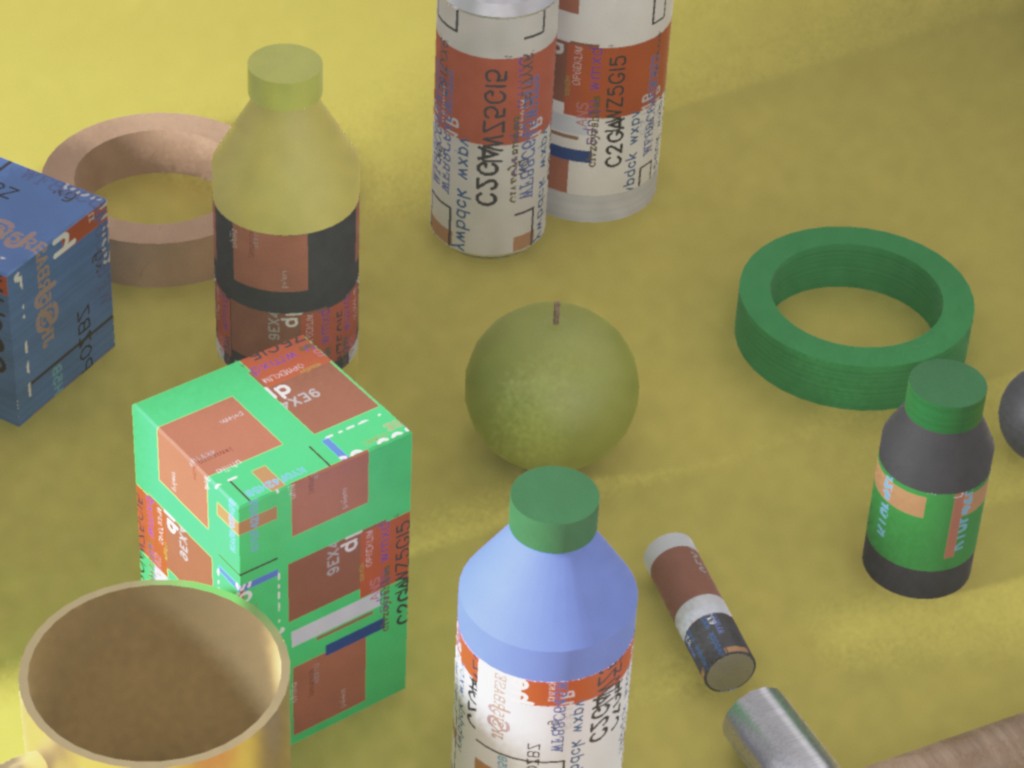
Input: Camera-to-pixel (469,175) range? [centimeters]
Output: 125cm
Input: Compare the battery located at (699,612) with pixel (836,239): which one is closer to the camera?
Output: the battery located at (699,612)
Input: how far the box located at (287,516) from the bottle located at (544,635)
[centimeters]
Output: 10cm
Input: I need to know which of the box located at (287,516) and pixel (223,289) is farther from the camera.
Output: pixel (223,289)
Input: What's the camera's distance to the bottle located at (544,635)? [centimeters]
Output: 94cm
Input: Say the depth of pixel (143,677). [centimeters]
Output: 99cm
